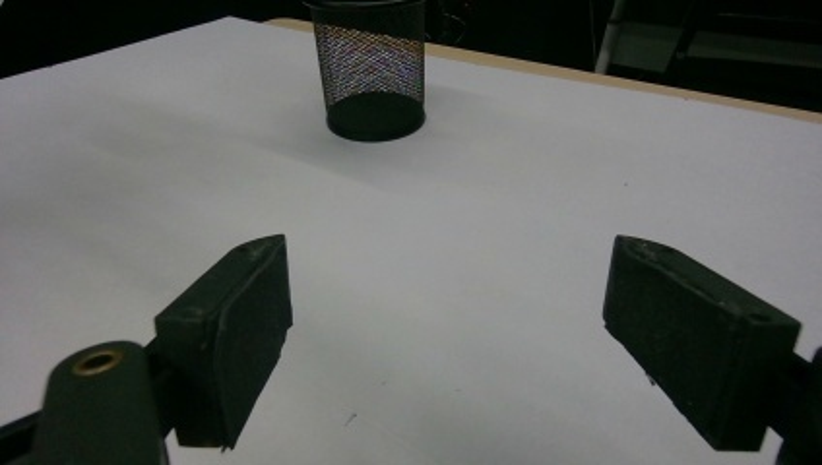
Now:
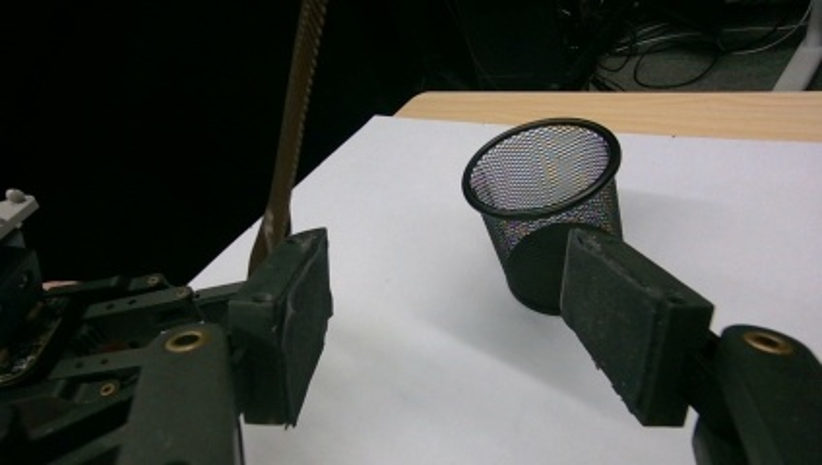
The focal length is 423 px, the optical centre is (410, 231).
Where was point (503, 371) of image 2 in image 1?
[307, 169]
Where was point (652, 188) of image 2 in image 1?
[454, 86]
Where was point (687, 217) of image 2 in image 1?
[472, 102]
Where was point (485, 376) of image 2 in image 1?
[291, 172]
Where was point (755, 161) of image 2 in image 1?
[522, 82]
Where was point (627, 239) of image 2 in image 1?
[428, 108]
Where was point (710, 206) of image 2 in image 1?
[489, 98]
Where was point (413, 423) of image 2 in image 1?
[212, 197]
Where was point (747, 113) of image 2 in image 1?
[527, 69]
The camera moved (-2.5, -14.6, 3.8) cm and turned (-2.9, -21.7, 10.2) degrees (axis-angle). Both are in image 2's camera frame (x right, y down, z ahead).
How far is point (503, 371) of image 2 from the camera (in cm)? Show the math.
Same point in image 1: (307, 169)
Lens distortion: small
Without the rotation = (307, 169) rotated by (2.9, 21.7, -10.2) degrees = (457, 153)
Disparity in y = 153 − 371 = -218 px
Pixels from centre = 153 − 231 = -78 px
Depth = (focal length × move down − pixels from centre × move ahead) ÷ disparity = (423 × (-14.6) − (-78) × 3.8) ÷ (-218) = (-6175.8 − (-296.4)) ÷ (-218) = -5879.4 ÷ (-218) = 27.0 cm
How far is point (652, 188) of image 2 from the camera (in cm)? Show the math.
Same point in image 1: (454, 86)
Lens distortion: small
Without the rotation = (454, 86) rotated by (2.9, 21.7, -10.2) degrees = (599, 22)
Disparity in y = 22 − 188 = -166 px
Pixels from centre = 22 − 231 = -209 px
Depth = (focal length × move down − pixels from centre × move ahead) ÷ disparity = (423 × (-14.6) − (-209) × 3.8) ÷ (-166) = (-6175.8 − (-794.2)) ÷ (-166) = -5381.6 ÷ (-166) = 32.4 cm
